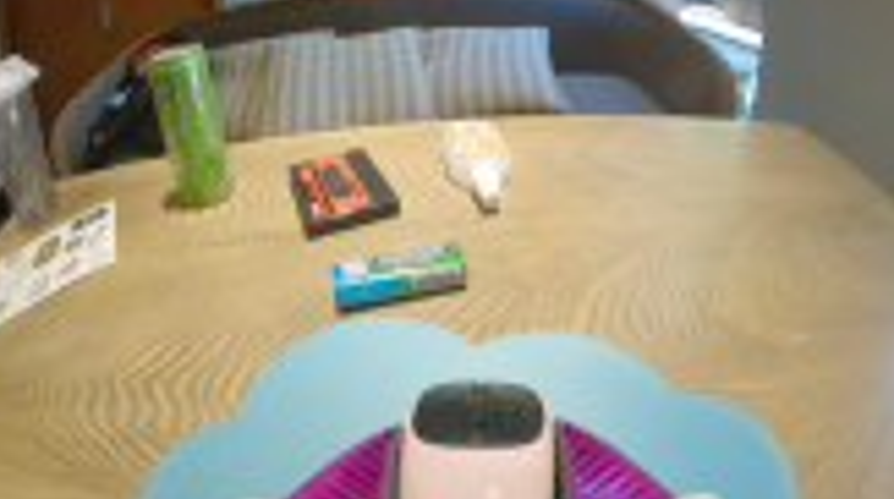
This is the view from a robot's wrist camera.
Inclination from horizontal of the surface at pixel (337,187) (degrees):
1°
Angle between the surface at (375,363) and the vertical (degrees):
89°
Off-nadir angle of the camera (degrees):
55°
